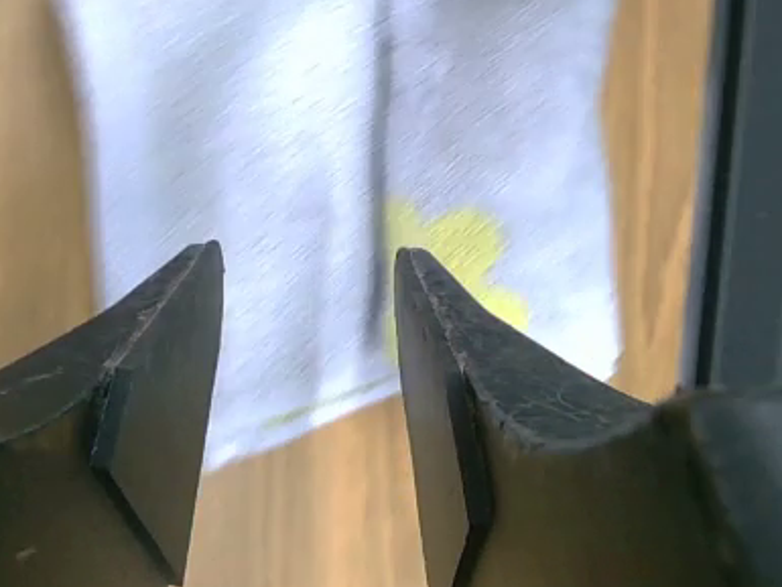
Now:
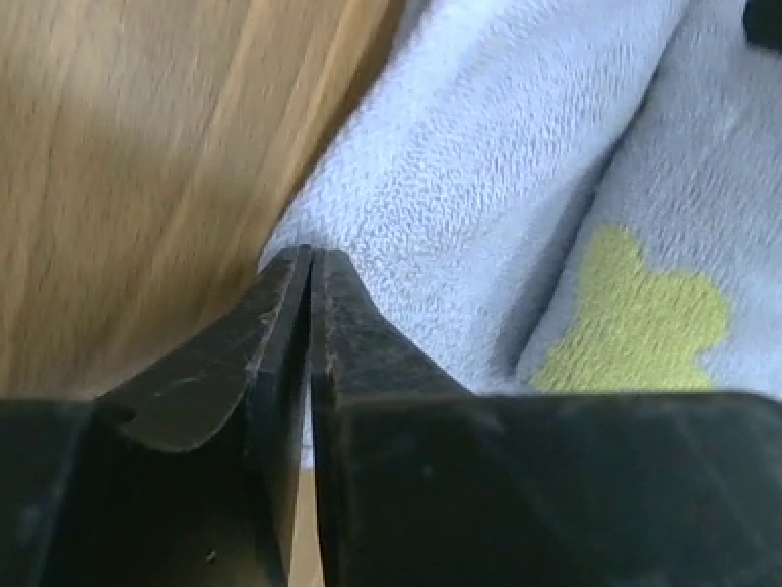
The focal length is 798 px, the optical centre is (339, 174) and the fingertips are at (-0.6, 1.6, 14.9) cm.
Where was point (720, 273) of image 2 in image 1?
[480, 195]
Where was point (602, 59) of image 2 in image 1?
[305, 58]
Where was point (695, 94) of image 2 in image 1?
[417, 52]
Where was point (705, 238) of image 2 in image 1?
[459, 172]
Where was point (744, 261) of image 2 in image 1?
[496, 176]
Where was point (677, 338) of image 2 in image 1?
[466, 266]
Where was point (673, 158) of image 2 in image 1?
[416, 115]
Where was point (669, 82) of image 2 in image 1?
[398, 51]
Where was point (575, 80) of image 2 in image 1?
[287, 85]
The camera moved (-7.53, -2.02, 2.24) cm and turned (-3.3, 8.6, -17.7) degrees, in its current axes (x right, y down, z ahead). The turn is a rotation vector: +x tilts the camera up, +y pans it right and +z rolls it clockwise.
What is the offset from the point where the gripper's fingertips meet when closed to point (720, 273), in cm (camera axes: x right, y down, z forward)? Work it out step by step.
Match in image 1: (480, 195)
Lens distortion: small
With the camera's turn undone = (480, 195) rotated by (3.3, -8.6, 17.7) degrees = (355, 173)
Parallax in x = 355 - 720 = -365 px
Pixels from centre = 355 - 339 = 16 px
Depth = (focal length * move right - pixels from centre * move ahead) / parallax = (798 * (-7.53) - 16 * 2.24) / (-365) = (-6008.94 - 35.84) / (-365) = -6044.78 / (-365) = 16.6 cm
Right of the camera = (x - centre x) * depth / focal length = (720 - 339) * 16.6 / 798 = 7.9 cm
Down from the camera = (y - centre y) * depth / focal length = (273 - 174) * 16.6 / 798 = 2.1 cm
Offset = (right, down, depth) - fingertips = (7.9, 2.1, 16.6) - (-0.6, 1.6, 14.9) = (8.5, 0.5, 1.7) cm
Between the fingers? no
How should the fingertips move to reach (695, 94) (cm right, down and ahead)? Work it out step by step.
Match in image 1: (417, 52)
Lens distortion: small
With the camera's turn undone = (417, 52) rotated by (3.3, -8.6, 17.7) degrees = (340, 17)
Parallax in x = 340 - 695 = -355 px
Pixels from centre = 340 - 339 = 1 px
Depth = (focal length * move right - pixels from centre * move ahead) / parallax = (798 * (-7.53) - 1 * 2.24) / (-355) = (-6008.94 - 2.24) / (-355) = -6011.18 / (-355) = 16.9 cm
Right of the camera = (x - centre x) * depth / focal length = (695 - 339) * 16.9 / 798 = 7.5 cm
Down from the camera = (y - centre y) * depth / focal length = (94 - 174) * 16.9 / 798 = -1.7 cm
Offset = (right, down, depth) - fingertips = (7.5, -1.7, 16.9) - (-0.6, 1.6, 14.9) = (8.1, -3.3, 2.0) cm
Between the fingers? no
